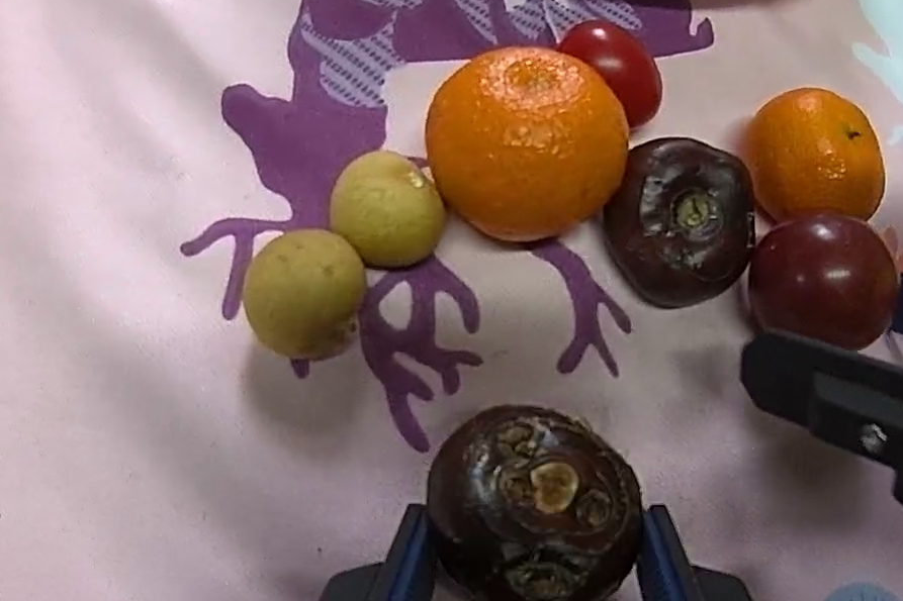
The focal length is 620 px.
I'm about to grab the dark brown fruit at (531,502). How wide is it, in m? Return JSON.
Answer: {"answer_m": 0.043}
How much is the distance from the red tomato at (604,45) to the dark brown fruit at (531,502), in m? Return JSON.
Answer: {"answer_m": 0.117}
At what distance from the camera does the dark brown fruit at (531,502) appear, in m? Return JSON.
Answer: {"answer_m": 0.109}
